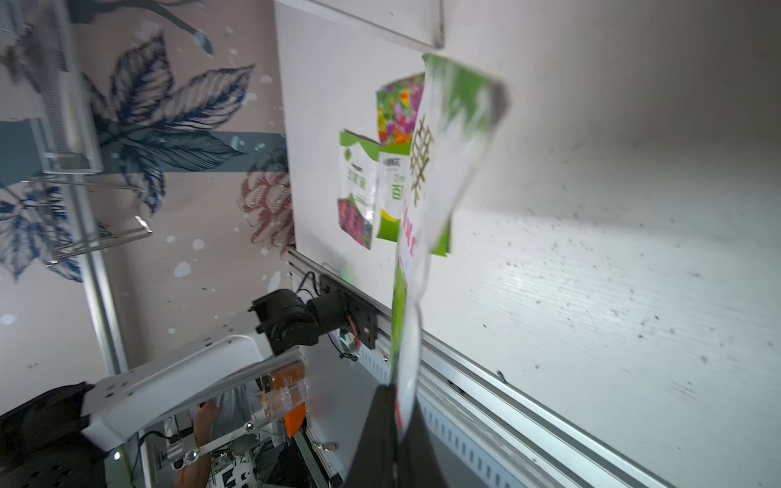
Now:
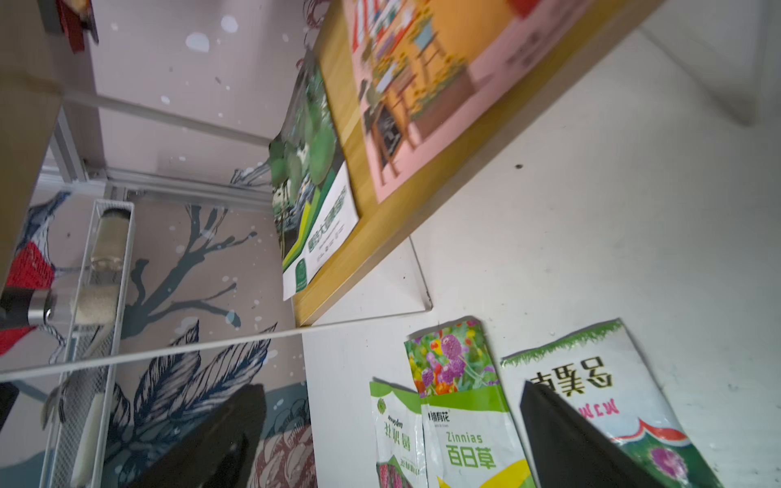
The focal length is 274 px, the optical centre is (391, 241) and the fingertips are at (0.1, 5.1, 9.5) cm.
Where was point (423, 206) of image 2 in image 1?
out of view
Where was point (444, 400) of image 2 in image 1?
[399, 149]
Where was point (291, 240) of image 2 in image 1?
out of view
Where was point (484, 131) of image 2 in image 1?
out of view
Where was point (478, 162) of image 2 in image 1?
out of view
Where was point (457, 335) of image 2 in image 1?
[426, 84]
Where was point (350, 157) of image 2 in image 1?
out of view
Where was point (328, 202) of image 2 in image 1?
out of view
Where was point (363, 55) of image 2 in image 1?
out of view
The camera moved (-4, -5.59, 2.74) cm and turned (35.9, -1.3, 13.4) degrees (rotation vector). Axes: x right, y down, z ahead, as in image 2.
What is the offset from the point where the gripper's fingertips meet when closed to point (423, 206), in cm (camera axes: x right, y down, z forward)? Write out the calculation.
In image 1: out of view, so can't triangulate
Depth ≈ 12.3 cm
Right of the camera = (x − centre x) × depth ÷ focal length = (423 − 391) × 12.3 ÷ 274 = 1.4 cm
Down from the camera = (y − centre y) × depth ÷ focal length = (206 − 241) × 12.3 ÷ 274 = -1.6 cm
From the fingertips = (right, down, depth) − fingertips = (1.4, -1.6, 12.3) − (0.1, 5.1, 9.5) = (1.3, -6.7, 2.8) cm
Between the fingers? no
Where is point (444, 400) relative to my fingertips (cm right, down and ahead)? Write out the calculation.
In image 1: (399, 149)
Lens distortion: small, but non-square pixels can throw off triangulation
Depth ≈ 30.1 cm
Right of the camera ≈ 5.8 cm
Down from the camera ≈ 16.4 cm
From the fingertips = (right, down, depth) − fingertips = (5.8, 16.4, 30.1) − (0.1, 5.1, 9.5) = (5.7, 11.3, 20.6) cm
Between the fingers? no
